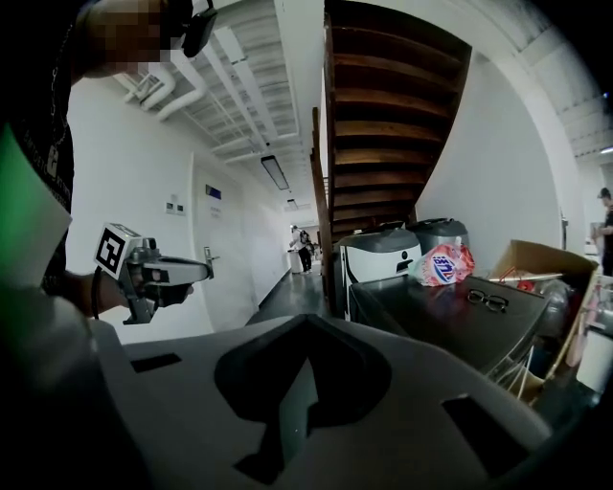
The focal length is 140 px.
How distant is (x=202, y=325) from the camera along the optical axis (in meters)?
1.067

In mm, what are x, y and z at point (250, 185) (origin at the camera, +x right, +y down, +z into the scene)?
(-1120, -1177, 2596)

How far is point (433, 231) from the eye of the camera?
998 millimetres

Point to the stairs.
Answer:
[393,104]

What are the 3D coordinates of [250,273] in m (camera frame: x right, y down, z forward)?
(-0.950, 0.463, 2.279)

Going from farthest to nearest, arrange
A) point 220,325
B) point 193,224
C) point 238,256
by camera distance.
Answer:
1. point 238,256
2. point 220,325
3. point 193,224

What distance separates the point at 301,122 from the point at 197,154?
3.878 ft

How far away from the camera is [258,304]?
2.351 meters

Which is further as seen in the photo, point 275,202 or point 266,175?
point 275,202

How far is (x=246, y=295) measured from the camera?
2.022 metres

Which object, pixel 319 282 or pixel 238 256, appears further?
pixel 319 282

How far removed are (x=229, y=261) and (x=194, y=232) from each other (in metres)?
0.647

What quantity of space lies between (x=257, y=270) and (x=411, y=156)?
282.7 cm

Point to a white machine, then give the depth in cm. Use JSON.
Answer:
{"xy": [380, 260], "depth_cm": 80.6}

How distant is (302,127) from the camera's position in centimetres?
139.4

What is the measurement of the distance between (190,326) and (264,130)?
6.948 feet

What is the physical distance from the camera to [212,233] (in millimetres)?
1439

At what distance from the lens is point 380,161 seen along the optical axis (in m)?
1.242

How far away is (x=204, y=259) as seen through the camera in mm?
1271
